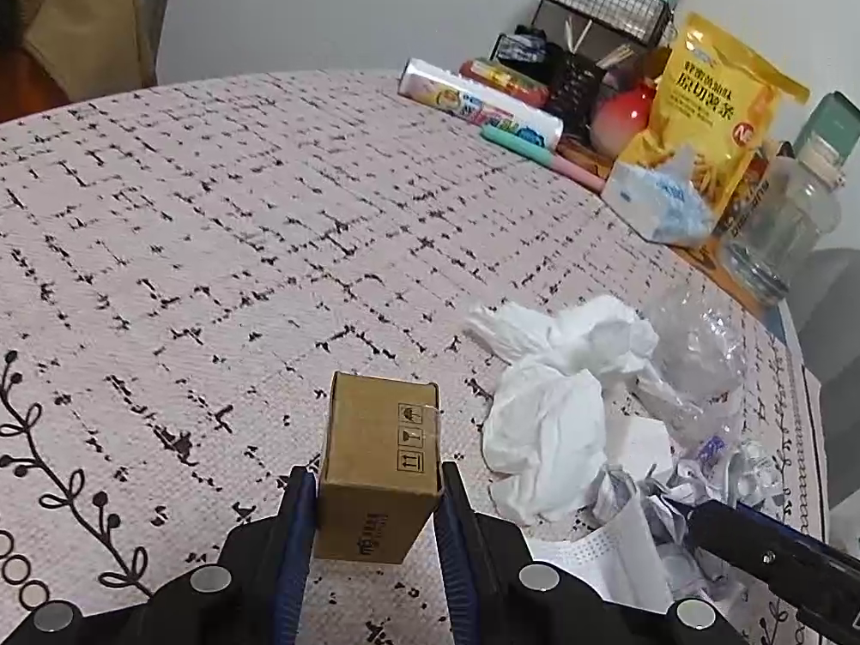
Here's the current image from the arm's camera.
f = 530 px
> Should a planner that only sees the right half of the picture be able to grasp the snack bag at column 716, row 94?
yes
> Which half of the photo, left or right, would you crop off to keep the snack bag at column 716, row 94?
left
